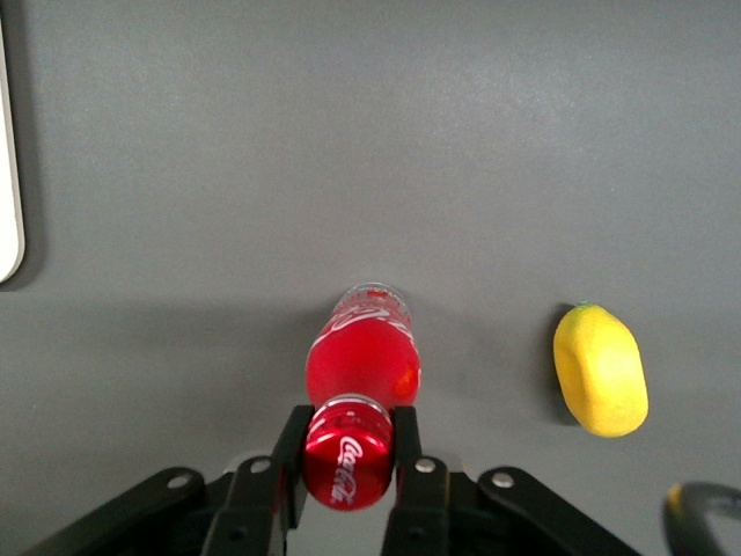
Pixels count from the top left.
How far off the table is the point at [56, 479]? 0 millimetres
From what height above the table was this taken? 300 millimetres
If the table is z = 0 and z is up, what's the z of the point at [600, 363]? 45 millimetres
